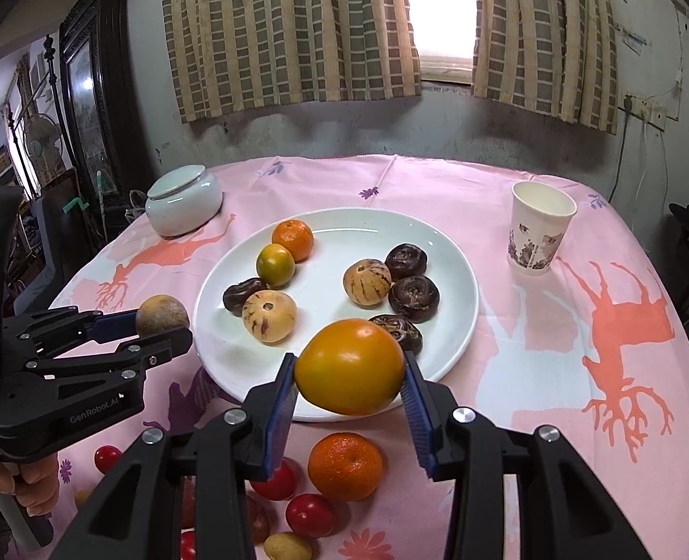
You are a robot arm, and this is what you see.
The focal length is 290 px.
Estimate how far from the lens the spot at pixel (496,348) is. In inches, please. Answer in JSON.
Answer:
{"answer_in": 8.4}
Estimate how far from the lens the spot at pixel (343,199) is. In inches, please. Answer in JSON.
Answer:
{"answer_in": 16.1}
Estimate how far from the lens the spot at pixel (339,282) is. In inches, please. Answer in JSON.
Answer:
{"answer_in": 11.4}
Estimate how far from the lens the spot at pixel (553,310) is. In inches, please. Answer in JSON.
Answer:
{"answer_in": 8.9}
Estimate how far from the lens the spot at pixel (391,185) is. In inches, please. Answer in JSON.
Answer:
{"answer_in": 16.6}
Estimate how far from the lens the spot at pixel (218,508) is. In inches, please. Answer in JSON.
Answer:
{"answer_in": 1.6}
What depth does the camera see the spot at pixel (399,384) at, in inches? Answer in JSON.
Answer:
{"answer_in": 4.0}
